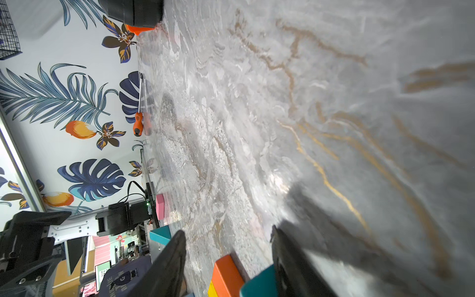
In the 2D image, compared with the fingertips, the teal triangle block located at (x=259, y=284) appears lower.
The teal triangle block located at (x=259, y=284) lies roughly 0.024 m from the fingertips.
